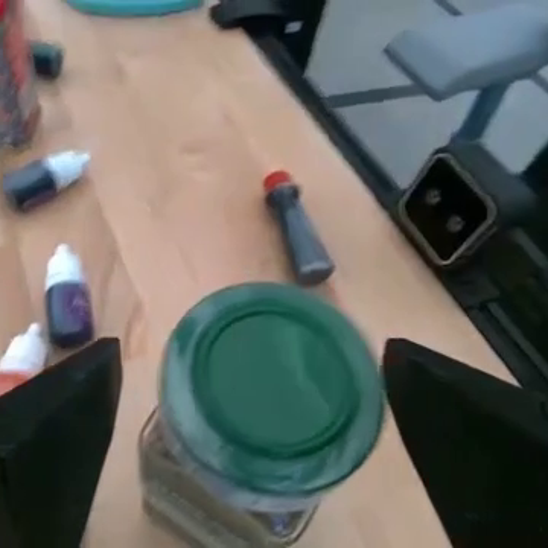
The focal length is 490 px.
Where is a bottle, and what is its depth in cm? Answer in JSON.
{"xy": [66, 289], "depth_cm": 20.7}
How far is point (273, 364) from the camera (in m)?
0.097
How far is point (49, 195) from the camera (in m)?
0.254
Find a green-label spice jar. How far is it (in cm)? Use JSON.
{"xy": [259, 434], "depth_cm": 8.8}
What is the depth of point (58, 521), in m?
0.075
